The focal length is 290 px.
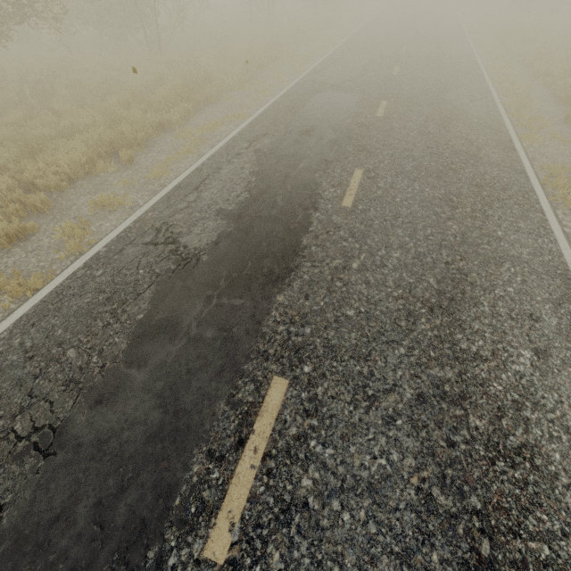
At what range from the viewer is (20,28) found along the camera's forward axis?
14742mm

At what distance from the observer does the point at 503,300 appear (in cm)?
388

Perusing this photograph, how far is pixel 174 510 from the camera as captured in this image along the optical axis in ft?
7.66

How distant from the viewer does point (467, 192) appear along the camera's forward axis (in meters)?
5.69

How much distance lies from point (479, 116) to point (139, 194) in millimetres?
9826

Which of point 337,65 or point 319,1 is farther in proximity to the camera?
point 319,1

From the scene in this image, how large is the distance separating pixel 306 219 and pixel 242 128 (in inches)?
189

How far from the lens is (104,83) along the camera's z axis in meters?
10.9

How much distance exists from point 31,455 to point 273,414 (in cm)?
224

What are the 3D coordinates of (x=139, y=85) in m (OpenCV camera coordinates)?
(-5.43, -7.46, 10.63)

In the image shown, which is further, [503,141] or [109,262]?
[503,141]

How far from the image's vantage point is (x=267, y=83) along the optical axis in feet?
38.4

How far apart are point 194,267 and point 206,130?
19.2 feet

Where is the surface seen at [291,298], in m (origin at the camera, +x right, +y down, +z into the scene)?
(0.08, 0.17, 3.81)

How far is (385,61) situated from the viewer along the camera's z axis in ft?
43.1

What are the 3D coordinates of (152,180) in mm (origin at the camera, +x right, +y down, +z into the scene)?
(-2997, -2355, 6414)

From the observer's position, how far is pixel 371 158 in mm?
6562

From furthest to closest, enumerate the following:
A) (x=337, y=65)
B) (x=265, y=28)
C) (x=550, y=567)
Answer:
(x=265, y=28) → (x=337, y=65) → (x=550, y=567)

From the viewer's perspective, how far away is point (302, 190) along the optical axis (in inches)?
222

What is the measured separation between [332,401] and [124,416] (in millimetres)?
2082

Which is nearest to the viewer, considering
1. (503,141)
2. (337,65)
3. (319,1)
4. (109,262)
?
(109,262)

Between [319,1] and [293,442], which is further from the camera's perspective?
[319,1]

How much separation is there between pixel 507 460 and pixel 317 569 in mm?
1931
